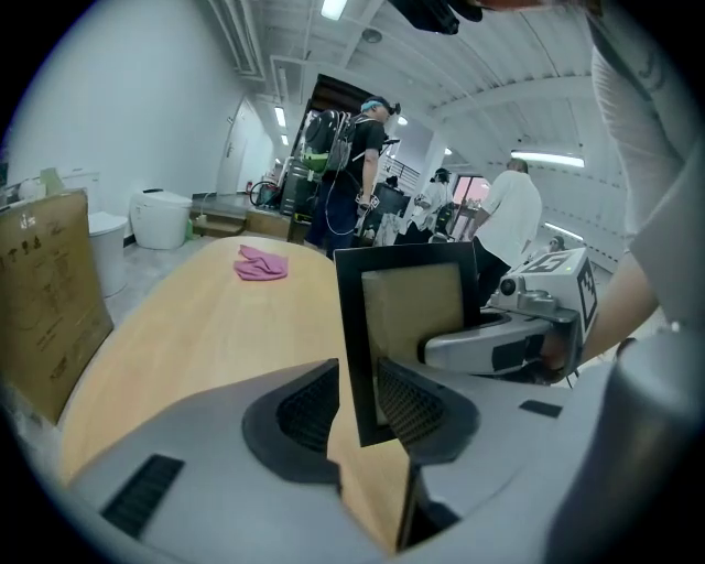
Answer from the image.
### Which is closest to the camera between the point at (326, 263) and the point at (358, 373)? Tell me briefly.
That would be the point at (358, 373).

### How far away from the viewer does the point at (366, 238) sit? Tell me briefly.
I'd estimate 276.4cm.

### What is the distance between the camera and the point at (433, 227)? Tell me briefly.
180.9cm.

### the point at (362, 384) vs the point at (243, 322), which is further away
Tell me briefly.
the point at (243, 322)

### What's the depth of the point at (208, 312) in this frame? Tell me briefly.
I'd say 25.3cm.

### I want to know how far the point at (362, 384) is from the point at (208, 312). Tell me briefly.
About 32.1cm apart.

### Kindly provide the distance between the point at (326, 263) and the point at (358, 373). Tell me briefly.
Around 59.5cm.

